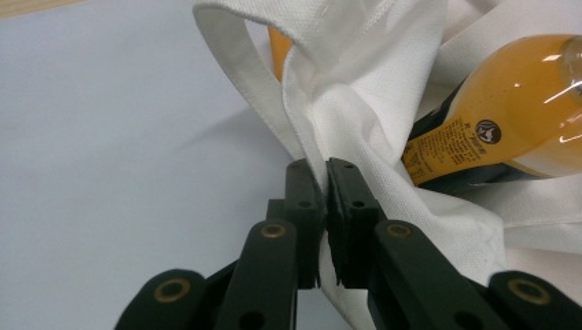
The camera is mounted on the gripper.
Input: Using depth, how far is the bottle at (x=511, y=113) from the spot at (x=238, y=195)?
Output: 0.159 m
Input: Using depth, how far is the spot at (x=183, y=234) from the spot at (x=313, y=244)?
Output: 0.139 m
Input: Using depth, how far is the spot at (x=210, y=211) from the spot at (x=549, y=212)?
Output: 0.202 m
Input: Using depth, how far is the spot at (x=51, y=250) from the spot at (x=61, y=39)?
Output: 0.150 m
Input: How far off is the spot at (x=238, y=195) from whoever took this picture?
Output: 0.207 m
Input: What is the distance between the camera and the bottle at (x=511, y=113)?
Output: 0.113 m
Input: Is the camera more than 0.12 m away from the spot at (x=313, y=244)? Write 1 for yes and 0 for no.
Output: 0
